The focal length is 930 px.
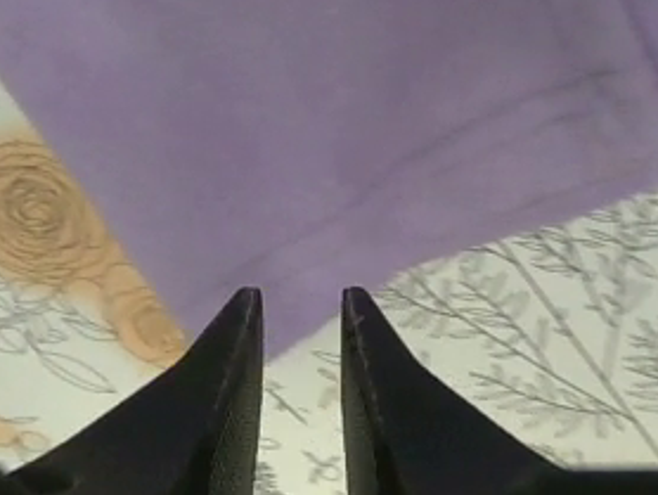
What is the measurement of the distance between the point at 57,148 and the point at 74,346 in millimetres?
59

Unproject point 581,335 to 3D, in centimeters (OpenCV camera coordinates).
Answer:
(5.8, 2.0, 21.8)

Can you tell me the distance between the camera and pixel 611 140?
0.187 meters

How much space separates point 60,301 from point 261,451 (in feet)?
0.222

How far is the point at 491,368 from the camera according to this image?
22.7 centimetres

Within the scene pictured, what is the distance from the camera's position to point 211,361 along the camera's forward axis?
0.359 feet

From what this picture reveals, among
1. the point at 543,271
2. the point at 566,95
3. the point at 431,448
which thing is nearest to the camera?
the point at 431,448

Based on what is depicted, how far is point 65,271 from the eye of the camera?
22.0cm

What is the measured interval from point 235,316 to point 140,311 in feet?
0.333

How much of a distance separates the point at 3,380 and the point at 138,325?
0.045 metres

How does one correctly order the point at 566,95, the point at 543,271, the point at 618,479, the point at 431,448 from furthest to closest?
the point at 543,271, the point at 566,95, the point at 431,448, the point at 618,479

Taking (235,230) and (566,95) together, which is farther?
(235,230)

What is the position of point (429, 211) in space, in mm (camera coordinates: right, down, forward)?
(22, -8, 201)

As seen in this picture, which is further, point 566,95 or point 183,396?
point 566,95

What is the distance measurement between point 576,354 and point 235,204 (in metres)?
0.088

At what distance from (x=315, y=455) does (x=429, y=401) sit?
0.158 metres

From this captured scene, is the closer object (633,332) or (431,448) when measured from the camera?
(431,448)

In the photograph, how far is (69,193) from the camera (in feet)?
0.676

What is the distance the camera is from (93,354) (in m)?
0.235

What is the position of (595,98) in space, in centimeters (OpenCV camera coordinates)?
(5.2, -2.9, 18.2)

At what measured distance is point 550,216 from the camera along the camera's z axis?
7.85 inches

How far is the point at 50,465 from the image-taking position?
0.080 meters

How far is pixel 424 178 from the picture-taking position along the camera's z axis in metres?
0.196
